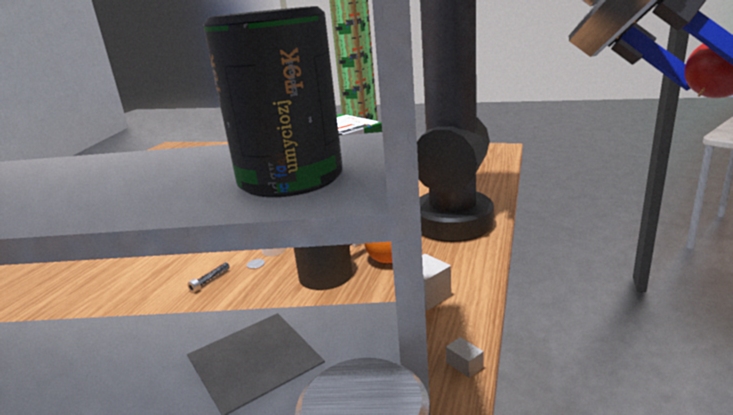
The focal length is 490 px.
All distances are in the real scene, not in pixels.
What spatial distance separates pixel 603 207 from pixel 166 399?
238.7cm

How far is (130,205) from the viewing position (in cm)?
32.5

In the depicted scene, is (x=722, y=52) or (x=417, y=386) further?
(x=722, y=52)

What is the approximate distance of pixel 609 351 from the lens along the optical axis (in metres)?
1.487

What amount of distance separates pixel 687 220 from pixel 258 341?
2.316m

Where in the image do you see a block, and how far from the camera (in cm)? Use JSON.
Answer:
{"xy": [464, 357], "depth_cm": 42.2}

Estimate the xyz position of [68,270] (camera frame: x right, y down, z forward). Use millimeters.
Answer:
(-412, 87, 677)

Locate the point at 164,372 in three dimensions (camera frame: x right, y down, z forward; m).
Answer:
(-0.182, 0.148, 0.441)

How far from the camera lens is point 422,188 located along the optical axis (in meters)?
0.834

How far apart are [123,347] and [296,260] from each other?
0.652ft

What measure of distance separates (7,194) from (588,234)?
86.08 inches

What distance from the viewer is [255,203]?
30.8 centimetres

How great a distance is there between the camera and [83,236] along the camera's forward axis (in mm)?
289

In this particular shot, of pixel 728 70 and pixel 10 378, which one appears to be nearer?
pixel 10 378

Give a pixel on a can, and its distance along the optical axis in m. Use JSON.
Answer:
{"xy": [277, 98], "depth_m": 0.285}

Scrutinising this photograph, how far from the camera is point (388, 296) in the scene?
21.60 inches

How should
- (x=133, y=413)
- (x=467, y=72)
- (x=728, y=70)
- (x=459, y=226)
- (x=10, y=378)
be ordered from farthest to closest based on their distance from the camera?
(x=459, y=226), (x=467, y=72), (x=728, y=70), (x=10, y=378), (x=133, y=413)

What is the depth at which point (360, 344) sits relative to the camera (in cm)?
45.2

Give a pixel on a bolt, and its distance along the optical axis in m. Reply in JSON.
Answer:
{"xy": [207, 277], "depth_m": 0.604}

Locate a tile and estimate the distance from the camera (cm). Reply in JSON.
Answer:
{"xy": [252, 362], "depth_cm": 43.9}

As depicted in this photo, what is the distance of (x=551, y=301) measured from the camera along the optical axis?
1.742 metres
